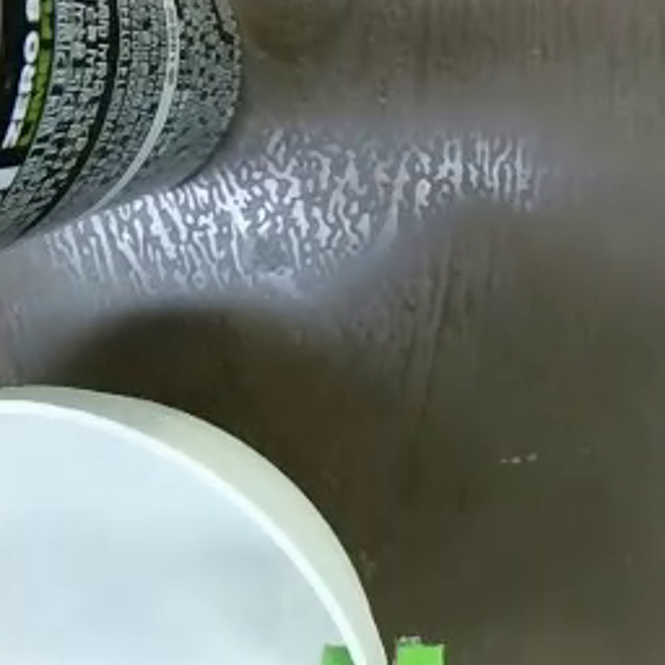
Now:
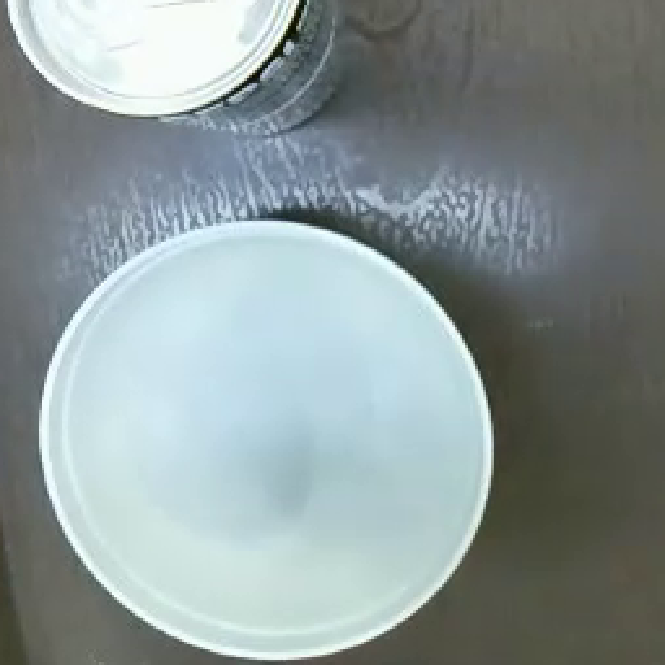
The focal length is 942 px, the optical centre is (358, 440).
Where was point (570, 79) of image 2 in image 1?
[570, 112]
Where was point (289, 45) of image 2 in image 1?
out of view
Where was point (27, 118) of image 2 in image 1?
out of view
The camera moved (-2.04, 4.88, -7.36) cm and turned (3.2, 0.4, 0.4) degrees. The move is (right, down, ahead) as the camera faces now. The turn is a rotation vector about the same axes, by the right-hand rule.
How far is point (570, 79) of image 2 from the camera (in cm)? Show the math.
Match in image 1: (570, 112)
Lens distortion: too large to triangulate
Depth ≈ 25.2 cm
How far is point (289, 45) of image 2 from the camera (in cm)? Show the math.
Match in image 1: out of view, so can't triangulate
Depth ≈ 15.3 cm
